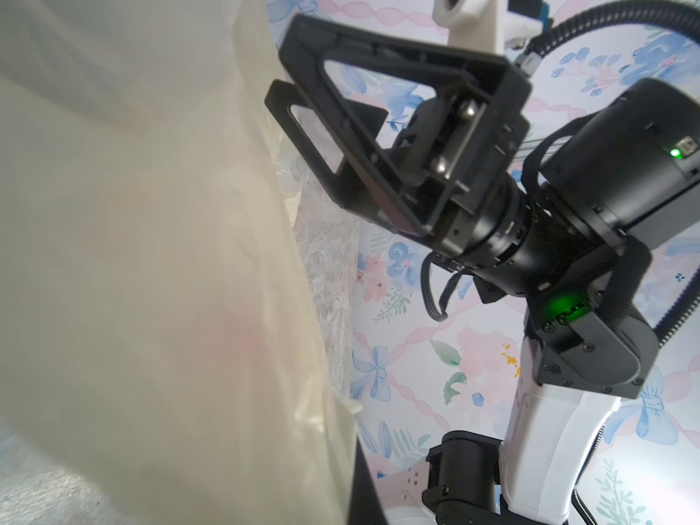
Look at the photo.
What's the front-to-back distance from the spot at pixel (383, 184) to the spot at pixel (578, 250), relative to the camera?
approximately 7.6 cm

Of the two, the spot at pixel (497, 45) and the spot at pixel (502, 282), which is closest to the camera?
the spot at pixel (497, 45)

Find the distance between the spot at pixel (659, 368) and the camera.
approximately 62.2 cm

